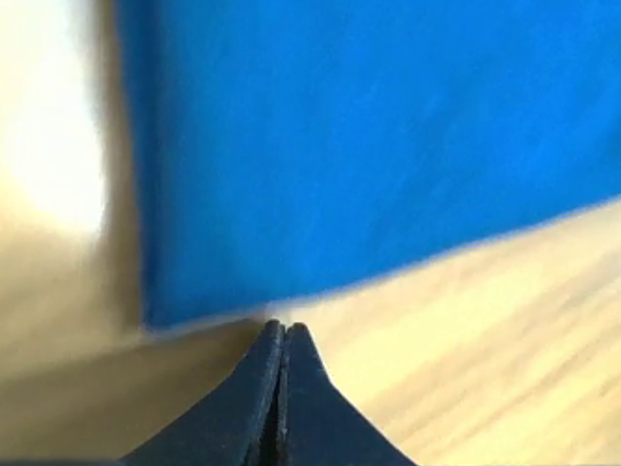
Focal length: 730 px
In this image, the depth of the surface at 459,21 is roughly 159 mm.
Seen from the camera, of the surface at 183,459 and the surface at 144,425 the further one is the surface at 144,425.
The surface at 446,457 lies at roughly 200 mm from the camera.
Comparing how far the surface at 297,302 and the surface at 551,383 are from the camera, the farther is the surface at 551,383.
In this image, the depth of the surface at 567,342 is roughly 221 mm.
